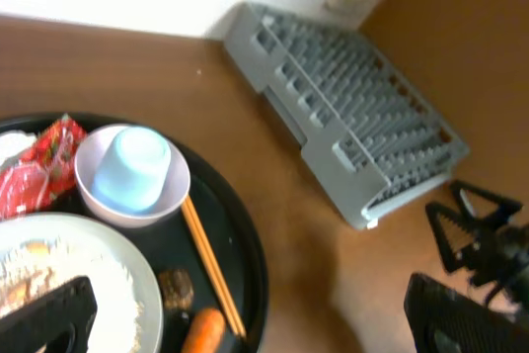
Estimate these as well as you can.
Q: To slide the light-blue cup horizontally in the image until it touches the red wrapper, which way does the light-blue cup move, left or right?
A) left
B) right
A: A
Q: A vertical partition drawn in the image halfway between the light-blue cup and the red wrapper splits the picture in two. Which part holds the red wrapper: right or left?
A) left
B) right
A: A
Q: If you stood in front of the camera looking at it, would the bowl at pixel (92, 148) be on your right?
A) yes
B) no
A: A
